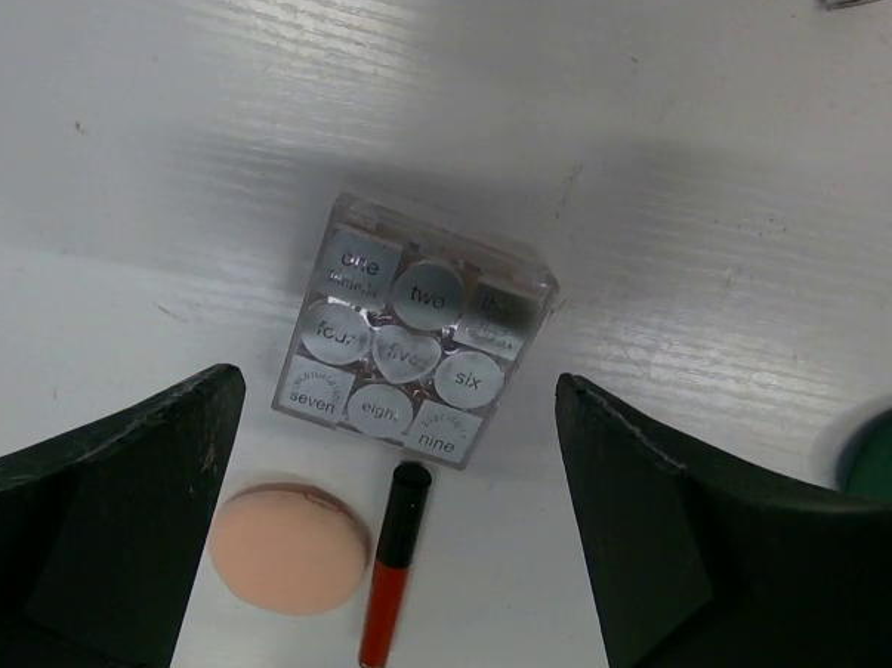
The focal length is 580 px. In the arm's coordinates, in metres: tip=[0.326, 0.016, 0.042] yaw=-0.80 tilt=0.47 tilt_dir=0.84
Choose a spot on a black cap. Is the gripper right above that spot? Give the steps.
Black cap: pixel (406, 513)
Going straight down, the gripper lands at: (400, 348)
Gap right in the image ≈ 0.001 m
Gap up in the image ≈ -0.065 m
Image right, in the arm's axes = (cos(yaw), sin(yaw)) = (cos(-0.80), sin(-0.80)) = (0.697, -0.717)
Image up, in the arm's axes = (-sin(yaw), cos(yaw)) = (0.717, 0.697)
Move = gap right × image right + gap up × image up = 0.001 × (0.697, -0.717) + (-0.065) × (0.717, 0.697) = (-0.046, -0.046) m
New position = tip + move = (0.326, 0.016) + (-0.046, -0.046) = (0.280, -0.030) m
Length of the move = √((-0.046)² + (-0.046)²) = 0.065 m
Lined up (within 0.02 m)? 0.065 ≥ 0.02, so no
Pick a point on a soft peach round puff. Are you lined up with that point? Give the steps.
Soft peach round puff: pixel (289, 544)
Going straight down, the gripper lands at: (400, 348)
Gap right in the image ≈ -0.042 m
Gap up in the image ≈ -0.086 m
Image right, in the arm's axes = (cos(yaw), sin(yaw)) = (cos(-0.80), sin(-0.80)) = (0.697, -0.717)
Image up, in the arm's axes = (-sin(yaw), cos(yaw)) = (0.717, 0.697)
Move = gap right × image right + gap up × image up = -0.042 × (0.697, -0.717) + (-0.086) × (0.717, 0.697) = (-0.091, -0.030) m
New position = tip + move = (0.326, 0.016) + (-0.091, -0.030) = (0.235, -0.014) m
Length of the move = √((-0.091)² + (-0.030)²) = 0.096 m
Lined up (within 0.02 m)? 0.096 ≥ 0.02, so no
